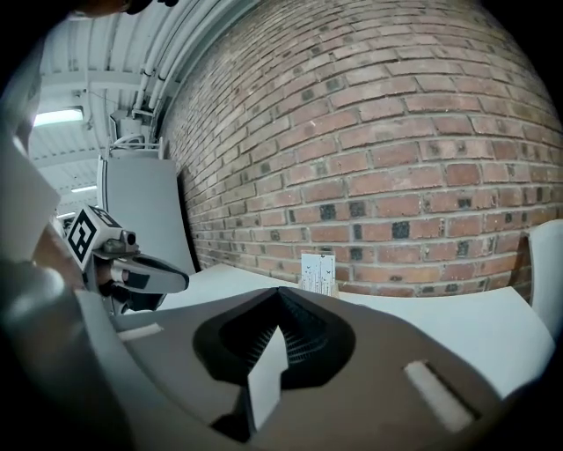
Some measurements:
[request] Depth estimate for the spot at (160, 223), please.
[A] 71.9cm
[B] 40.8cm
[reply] A
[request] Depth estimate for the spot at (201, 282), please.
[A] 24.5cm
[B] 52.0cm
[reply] B
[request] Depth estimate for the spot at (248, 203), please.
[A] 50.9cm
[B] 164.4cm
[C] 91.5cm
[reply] A
